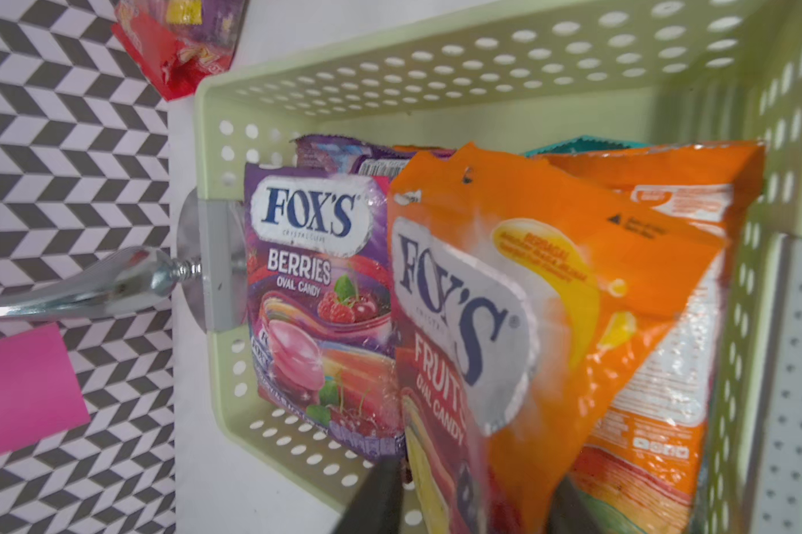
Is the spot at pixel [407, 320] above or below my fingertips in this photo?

above

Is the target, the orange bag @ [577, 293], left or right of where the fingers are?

right

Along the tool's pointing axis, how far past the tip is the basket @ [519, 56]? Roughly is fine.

about 0.11 m

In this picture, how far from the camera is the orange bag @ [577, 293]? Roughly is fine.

about 0.08 m

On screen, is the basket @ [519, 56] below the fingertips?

no

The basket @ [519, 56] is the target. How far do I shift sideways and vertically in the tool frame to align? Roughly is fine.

right by 0.03 m, up by 0.08 m

